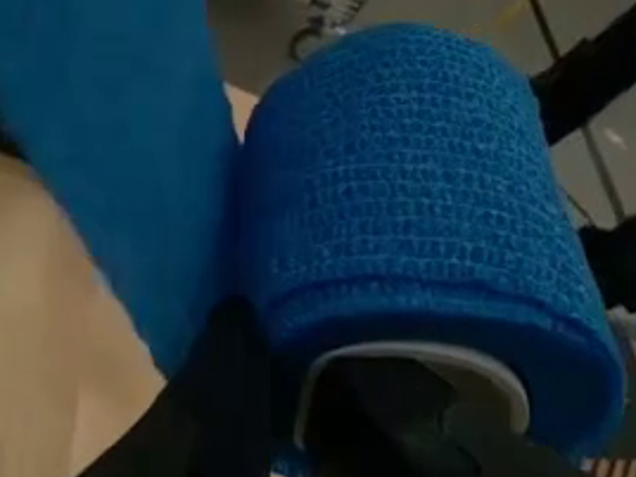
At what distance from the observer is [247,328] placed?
9.2 cm

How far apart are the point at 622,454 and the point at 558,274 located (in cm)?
214.4

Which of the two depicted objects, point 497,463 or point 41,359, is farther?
point 41,359

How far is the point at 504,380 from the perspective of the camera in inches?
3.78

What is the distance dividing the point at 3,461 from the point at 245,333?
16.82 inches

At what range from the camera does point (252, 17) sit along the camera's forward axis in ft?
7.227

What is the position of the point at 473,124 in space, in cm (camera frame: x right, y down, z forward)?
(2.1, -1.6, 10.9)

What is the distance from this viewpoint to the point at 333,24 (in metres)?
2.182

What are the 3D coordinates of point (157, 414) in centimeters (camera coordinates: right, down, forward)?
(-1.5, 1.6, 7.0)

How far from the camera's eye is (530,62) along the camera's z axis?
124.42 inches

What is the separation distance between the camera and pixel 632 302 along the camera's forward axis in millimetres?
785

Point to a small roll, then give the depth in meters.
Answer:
(421, 214), 0.097 meters

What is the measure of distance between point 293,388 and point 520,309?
2.8 centimetres

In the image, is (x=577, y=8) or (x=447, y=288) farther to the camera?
(x=577, y=8)

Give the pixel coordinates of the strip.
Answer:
[43, 27]

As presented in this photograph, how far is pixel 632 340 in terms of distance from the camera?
93.16 inches

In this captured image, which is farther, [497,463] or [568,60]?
[568,60]

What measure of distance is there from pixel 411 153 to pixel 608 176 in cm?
315.4

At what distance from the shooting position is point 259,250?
0.103 m
